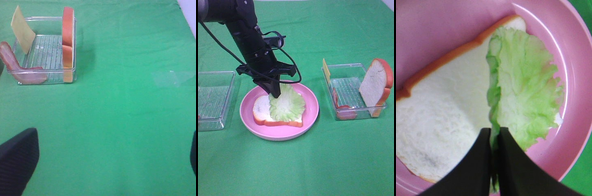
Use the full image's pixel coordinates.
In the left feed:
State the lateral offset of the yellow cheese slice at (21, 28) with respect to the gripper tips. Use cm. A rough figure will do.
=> It's 21 centimeters left.
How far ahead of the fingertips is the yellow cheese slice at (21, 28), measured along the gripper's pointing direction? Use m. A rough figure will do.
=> About 0.39 meters, forward only.
